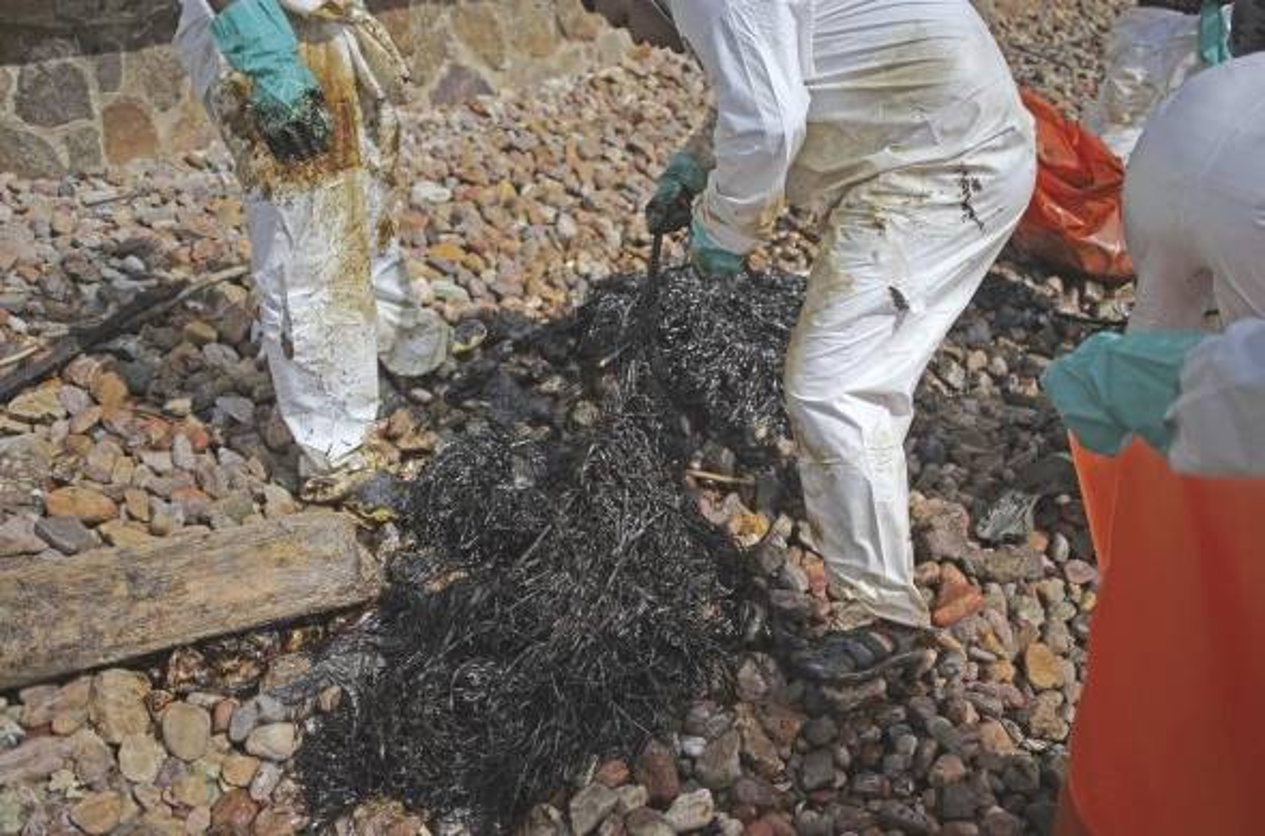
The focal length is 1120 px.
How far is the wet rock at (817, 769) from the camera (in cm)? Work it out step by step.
Opposite edges: (817, 749), (817, 790)
Real span ≈ 9.5 cm
Span in the image = 790 - 749 = 41 px
Depth = focal length · real span / span in the image = 1120 · 9.5 / 41 = 259.5 cm
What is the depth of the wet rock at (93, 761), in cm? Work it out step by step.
Opposite edges: (91, 730), (91, 785)
Real span ≈ 12.1 cm
Span in the image = 785 - 730 = 55 px
Depth = focal length · real span / span in the image = 1120 · 12.1 / 55 = 246.4 cm
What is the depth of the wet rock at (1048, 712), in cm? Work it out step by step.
Opposite edges: (1051, 690), (1051, 740)
Real span ≈ 12.3 cm
Span in the image = 740 - 690 = 50 px
Depth = focal length · real span / span in the image = 1120 · 12.3 / 50 = 275.5 cm
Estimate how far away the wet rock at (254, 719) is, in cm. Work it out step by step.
Opposite edges: (229, 736), (287, 707)
Real span ≈ 15.5 cm
Span in the image = √((287 - 229)² + (736 - 707)²) = 65 px
Depth = focal length · real span / span in the image = 1120 · 15.5 / 65 = 267.1 cm
